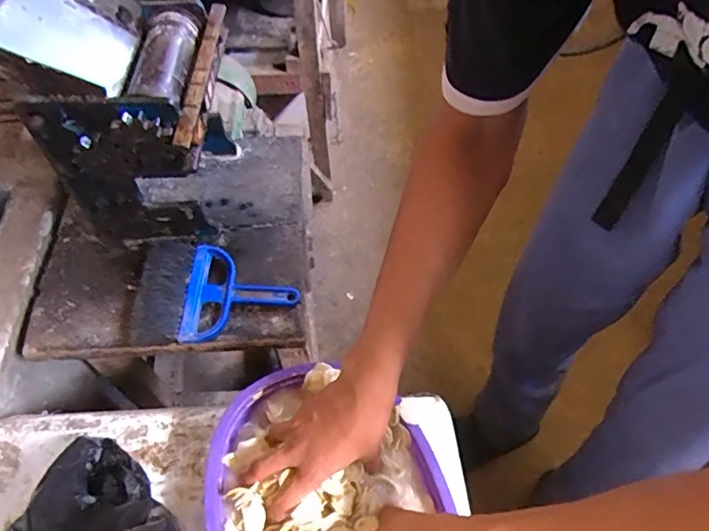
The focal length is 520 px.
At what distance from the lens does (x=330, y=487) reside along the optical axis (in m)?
0.474

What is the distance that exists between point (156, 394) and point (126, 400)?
5.7cm

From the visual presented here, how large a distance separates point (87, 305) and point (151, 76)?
12.42 inches

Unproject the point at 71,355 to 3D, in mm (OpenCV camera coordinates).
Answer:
(-359, 114, 633)

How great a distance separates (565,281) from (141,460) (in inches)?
21.85

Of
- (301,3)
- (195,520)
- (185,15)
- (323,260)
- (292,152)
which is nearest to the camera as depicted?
(195,520)

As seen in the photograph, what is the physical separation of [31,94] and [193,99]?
0.510 feet

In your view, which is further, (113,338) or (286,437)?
(113,338)

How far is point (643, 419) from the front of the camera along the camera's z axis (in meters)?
0.652

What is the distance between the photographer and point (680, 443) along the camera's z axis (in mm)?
606

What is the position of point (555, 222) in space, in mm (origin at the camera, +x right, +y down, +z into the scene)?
(243, -53, 646)

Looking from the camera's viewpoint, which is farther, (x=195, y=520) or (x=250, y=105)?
(x=250, y=105)

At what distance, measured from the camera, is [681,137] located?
1.574 ft

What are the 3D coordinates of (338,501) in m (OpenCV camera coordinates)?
(-0.015, 0.216, 0.472)

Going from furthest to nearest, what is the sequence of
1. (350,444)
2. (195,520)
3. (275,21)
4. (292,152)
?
(275,21) → (292,152) → (195,520) → (350,444)

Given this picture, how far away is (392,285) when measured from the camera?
1.439ft

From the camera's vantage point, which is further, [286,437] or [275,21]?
[275,21]

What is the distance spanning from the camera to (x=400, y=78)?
1805 millimetres

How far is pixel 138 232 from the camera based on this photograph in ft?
2.273

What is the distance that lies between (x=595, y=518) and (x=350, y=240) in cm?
118.6

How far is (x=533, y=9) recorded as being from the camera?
12.60 inches

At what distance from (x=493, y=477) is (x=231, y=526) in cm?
81.0

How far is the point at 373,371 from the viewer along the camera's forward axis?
433mm
